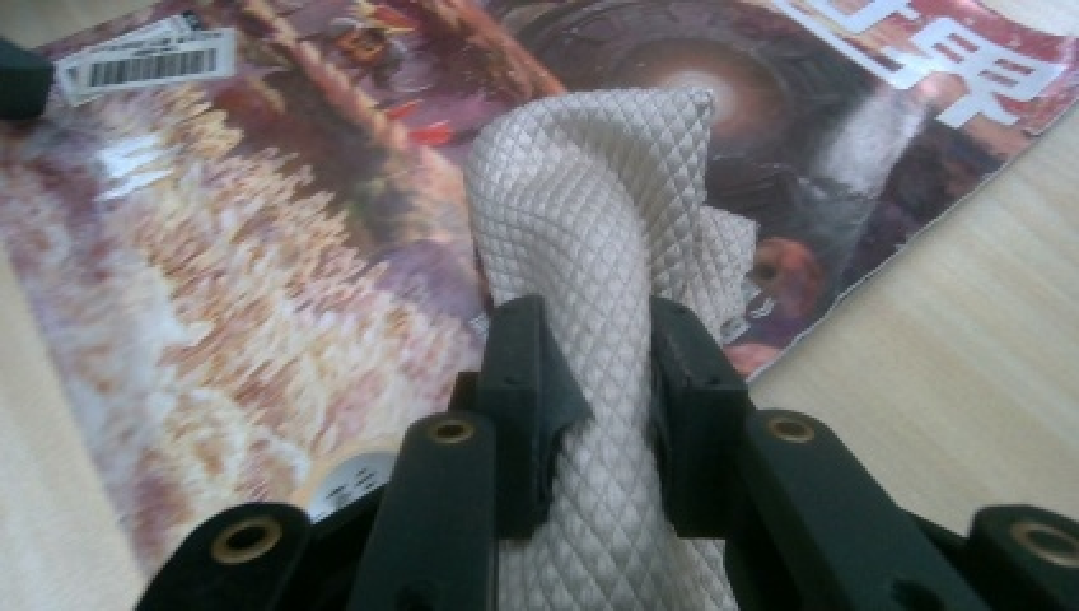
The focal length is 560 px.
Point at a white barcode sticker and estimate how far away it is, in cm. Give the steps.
Location: (192, 57)
Endpoints: (80, 70), (231, 51)
Size in pixels = √((231 - 80)² + (70 - 51)²) = 152 px
Physical size ≈ 3.9 cm
Depth = focal length × physical size / size in pixels = 560 × 3.9 / 152 = 14.4 cm
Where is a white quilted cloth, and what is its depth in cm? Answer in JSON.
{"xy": [601, 235], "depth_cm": 8.6}
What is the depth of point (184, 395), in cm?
10.8
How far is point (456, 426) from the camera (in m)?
0.066
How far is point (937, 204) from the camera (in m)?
0.137
